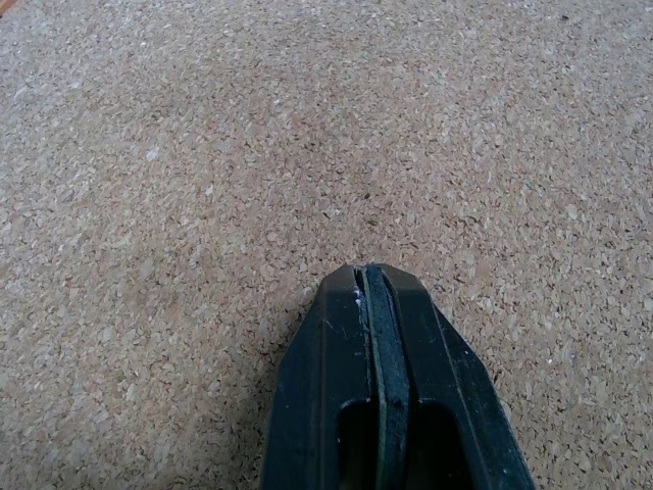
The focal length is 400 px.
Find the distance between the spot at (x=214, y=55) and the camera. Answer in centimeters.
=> 14.2 cm
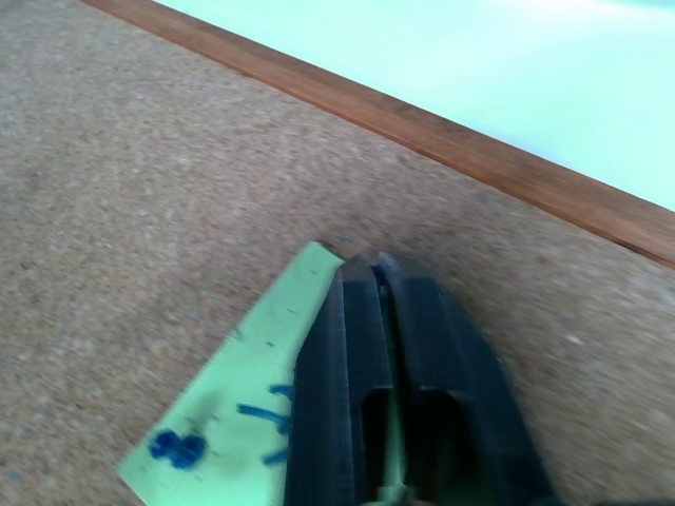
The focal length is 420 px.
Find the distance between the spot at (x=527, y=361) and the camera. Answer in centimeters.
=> 9.8 cm
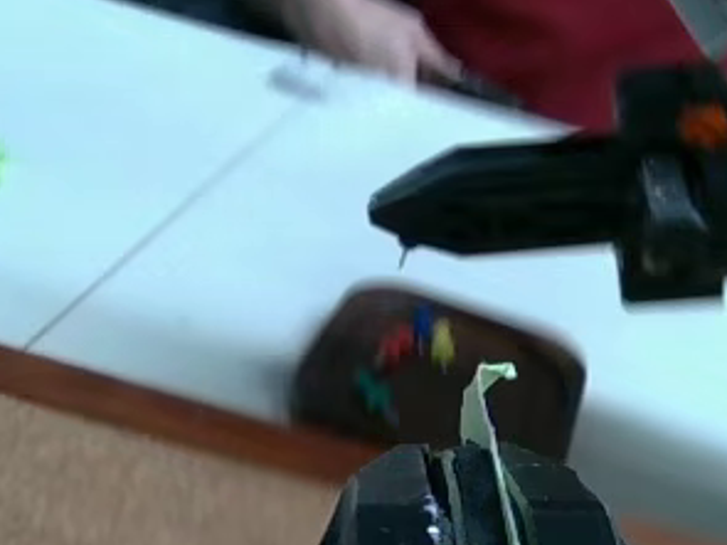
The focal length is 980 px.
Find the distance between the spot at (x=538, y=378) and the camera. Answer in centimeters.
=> 31.9 cm
